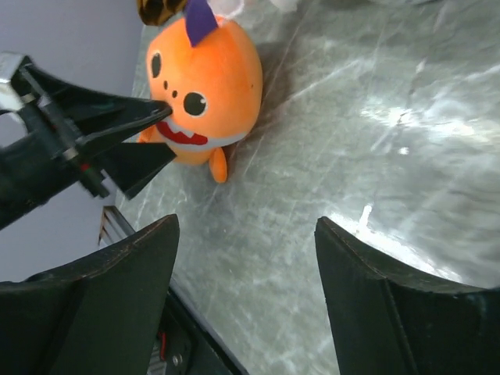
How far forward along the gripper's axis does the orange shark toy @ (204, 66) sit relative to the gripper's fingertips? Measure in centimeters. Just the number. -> 14.9
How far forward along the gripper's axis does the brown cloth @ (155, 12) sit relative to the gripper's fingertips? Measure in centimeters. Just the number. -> 41.6
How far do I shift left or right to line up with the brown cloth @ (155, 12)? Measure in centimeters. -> left 15.2
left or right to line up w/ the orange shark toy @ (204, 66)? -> left
